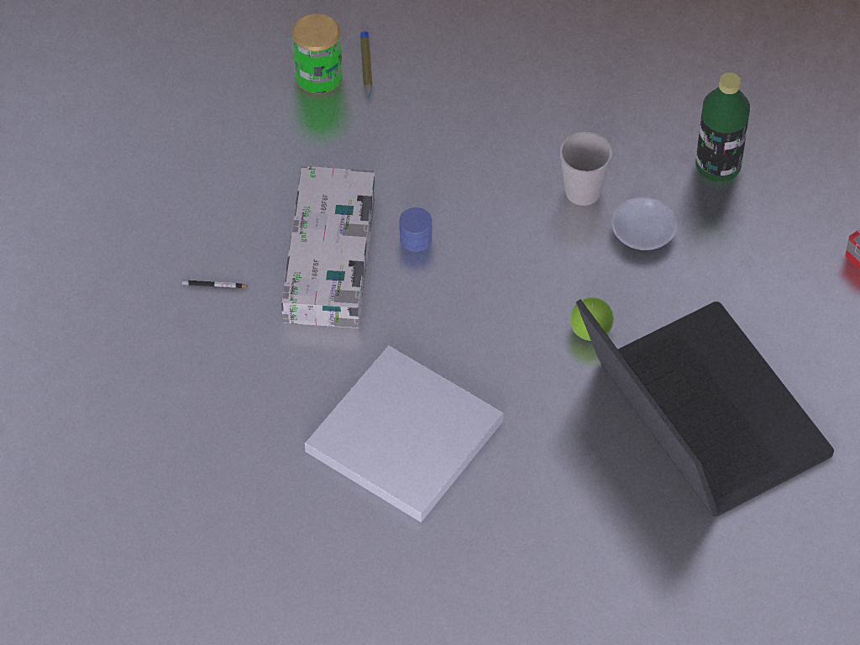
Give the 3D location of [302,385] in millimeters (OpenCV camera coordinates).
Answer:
(-182, 90, 3781)

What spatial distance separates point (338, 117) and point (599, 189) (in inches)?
16.84

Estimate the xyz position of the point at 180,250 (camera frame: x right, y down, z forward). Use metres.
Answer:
(-0.369, -0.106, 3.916)

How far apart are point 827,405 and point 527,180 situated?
1.910 feet

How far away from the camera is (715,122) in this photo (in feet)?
12.71

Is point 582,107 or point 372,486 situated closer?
point 372,486

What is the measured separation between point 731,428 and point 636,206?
0.41m

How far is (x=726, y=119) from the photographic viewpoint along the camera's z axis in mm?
3866

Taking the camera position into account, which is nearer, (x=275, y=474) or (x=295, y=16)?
(x=275, y=474)

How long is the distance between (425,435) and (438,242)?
0.35 meters

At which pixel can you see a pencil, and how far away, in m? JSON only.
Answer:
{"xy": [213, 284], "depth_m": 3.874}

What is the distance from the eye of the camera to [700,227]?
12.911 feet

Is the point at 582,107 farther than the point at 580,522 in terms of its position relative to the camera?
Yes

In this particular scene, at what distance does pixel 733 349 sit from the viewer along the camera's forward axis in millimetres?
3797

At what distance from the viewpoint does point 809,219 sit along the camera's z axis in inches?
155.19

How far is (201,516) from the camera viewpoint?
144.12 inches

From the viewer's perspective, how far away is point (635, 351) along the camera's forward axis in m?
3.80

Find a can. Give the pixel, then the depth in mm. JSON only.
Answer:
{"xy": [317, 53], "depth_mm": 3998}

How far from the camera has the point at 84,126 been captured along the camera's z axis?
4.05 meters
